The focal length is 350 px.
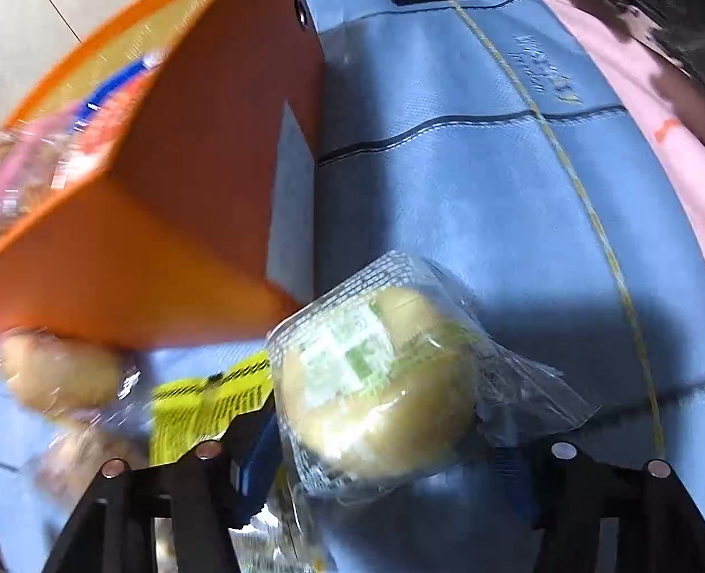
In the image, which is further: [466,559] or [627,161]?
[627,161]

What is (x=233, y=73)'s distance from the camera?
89 mm

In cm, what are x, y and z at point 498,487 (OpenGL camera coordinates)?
(5.3, -7.6, -10.8)

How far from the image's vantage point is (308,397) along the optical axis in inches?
3.57

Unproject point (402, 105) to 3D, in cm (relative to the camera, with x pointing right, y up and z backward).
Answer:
(2.7, 10.5, -18.2)

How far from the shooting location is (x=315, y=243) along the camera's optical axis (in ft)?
0.530

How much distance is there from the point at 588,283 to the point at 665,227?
0.201 feet

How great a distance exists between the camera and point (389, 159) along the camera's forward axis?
16.9 cm

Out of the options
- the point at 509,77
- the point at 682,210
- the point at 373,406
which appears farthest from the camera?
the point at 509,77

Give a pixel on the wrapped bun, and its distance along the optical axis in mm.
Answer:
(375,394), 80 mm

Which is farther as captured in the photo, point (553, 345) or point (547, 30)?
point (547, 30)

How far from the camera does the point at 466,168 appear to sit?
157mm

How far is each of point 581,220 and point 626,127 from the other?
85 mm

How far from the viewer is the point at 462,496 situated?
0.110m

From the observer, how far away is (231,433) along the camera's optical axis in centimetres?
8.9

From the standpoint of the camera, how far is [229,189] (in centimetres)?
8.8

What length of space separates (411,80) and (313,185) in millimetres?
100

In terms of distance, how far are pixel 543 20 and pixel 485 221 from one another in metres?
0.216
